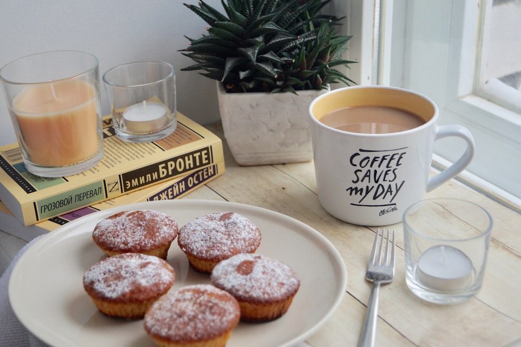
The white ceramic mug at (378,158) is approximately 12.1 cm in width.
The clear glass candle holder at (446,249) is approximately 5.7 cm in width.
The large candle in glass jar at (58,122) is approximately 6.8 cm in width.
The white ceramic planter at (267,125) is approximately 8.0 cm in width.
The longest visible dimension of the white plate at (84,325) is 23.3 cm.
In real life, the cupcake at (128,283) is about 6.0 cm long.
Comparing the cupcake at (128,283) with the large candle in glass jar at (58,122), the nearer to the camera is the cupcake.
The distance separating the large candle in glass jar at (58,122) and the white ceramic mug at (378,158) is roughly 26.0 cm.
